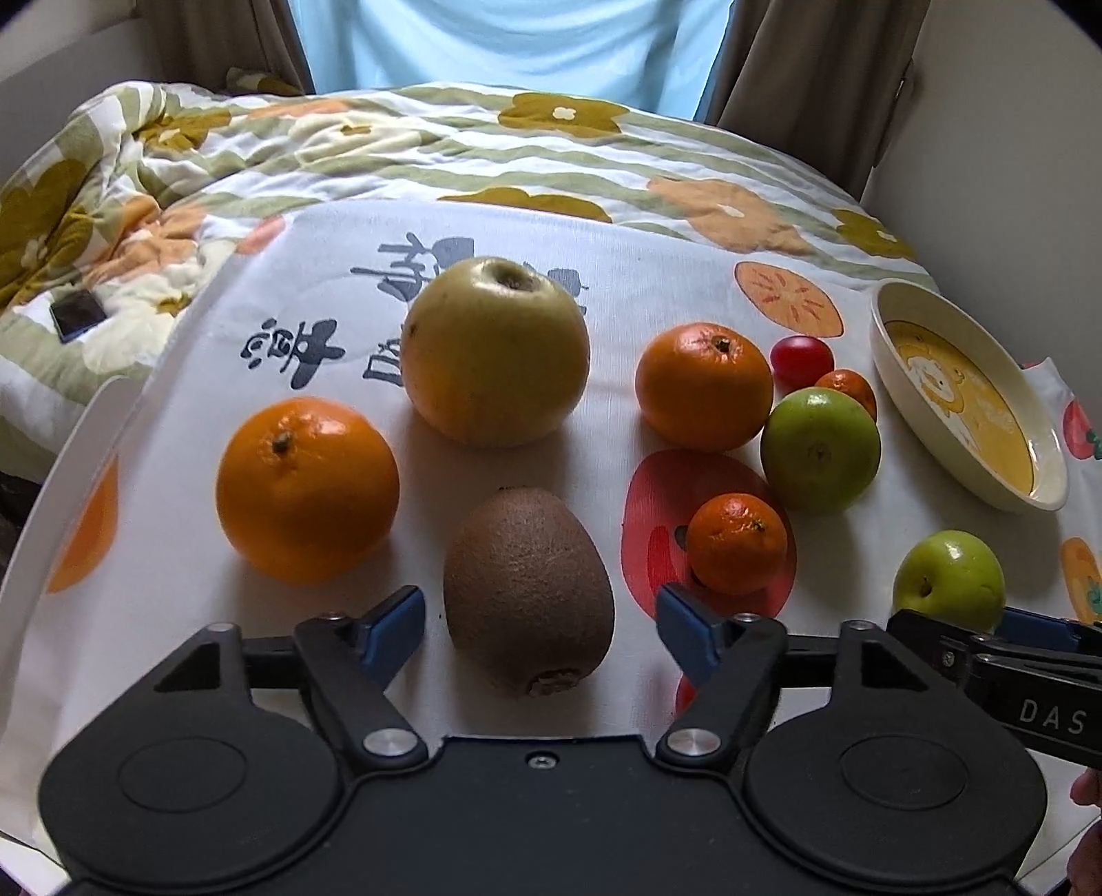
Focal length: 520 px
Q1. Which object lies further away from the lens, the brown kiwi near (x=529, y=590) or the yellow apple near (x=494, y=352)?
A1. The yellow apple

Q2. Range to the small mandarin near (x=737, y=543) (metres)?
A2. 0.164 m

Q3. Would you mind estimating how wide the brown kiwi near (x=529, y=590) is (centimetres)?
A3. 4.9 cm

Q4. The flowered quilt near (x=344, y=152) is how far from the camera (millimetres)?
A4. 743 mm

